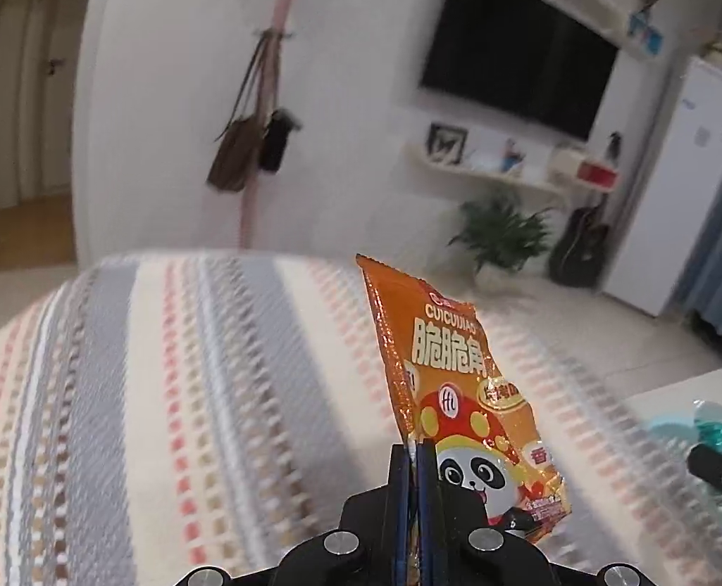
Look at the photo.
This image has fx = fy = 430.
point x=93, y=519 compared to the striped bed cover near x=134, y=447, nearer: Point x=93, y=519.
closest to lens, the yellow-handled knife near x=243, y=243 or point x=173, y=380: Not in the image.
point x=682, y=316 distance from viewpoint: 235.4 cm.
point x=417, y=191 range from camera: 196.7 cm.
